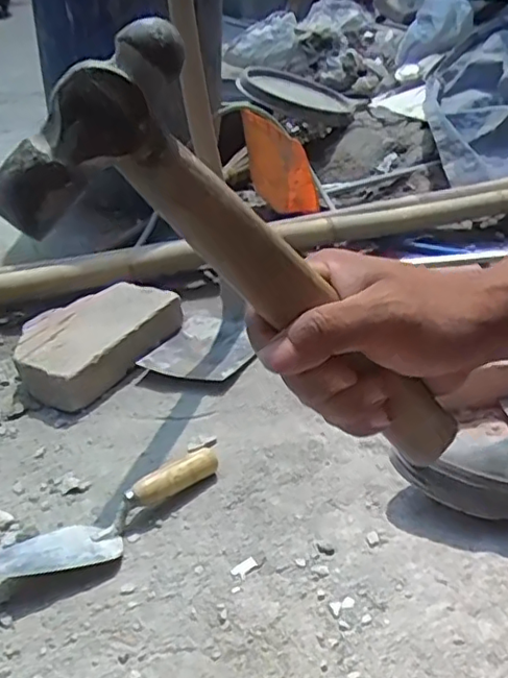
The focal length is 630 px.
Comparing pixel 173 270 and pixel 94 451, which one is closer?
pixel 94 451

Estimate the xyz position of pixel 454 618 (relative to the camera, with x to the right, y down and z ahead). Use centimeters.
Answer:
(18.4, 25.6, 59.9)

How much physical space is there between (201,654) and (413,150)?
1.75 metres

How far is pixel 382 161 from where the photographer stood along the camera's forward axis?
1.98m

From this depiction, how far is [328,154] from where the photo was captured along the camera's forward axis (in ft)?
6.81

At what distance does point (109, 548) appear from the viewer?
0.71 metres

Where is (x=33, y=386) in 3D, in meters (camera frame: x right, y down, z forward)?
(-0.352, 0.076, 1.007)

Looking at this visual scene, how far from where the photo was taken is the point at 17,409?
1008 mm

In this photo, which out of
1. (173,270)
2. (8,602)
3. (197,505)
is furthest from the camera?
(173,270)

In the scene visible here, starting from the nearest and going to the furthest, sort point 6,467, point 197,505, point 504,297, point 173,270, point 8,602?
point 504,297
point 8,602
point 197,505
point 6,467
point 173,270

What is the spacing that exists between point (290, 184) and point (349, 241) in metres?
0.23

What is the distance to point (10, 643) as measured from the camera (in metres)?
0.60

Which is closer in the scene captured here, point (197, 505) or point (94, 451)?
point (197, 505)

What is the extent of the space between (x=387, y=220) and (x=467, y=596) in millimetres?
1073

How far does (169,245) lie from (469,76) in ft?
4.72

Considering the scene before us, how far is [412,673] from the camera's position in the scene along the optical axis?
0.56 meters

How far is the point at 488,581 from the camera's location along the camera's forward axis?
0.63 meters

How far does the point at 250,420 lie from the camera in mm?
932

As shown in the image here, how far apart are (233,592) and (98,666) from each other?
0.474ft

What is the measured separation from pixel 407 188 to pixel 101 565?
1.51 metres

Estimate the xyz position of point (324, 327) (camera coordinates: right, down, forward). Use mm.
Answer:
(30, -5, 270)

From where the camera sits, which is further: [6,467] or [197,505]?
[6,467]

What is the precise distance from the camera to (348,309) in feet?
0.90
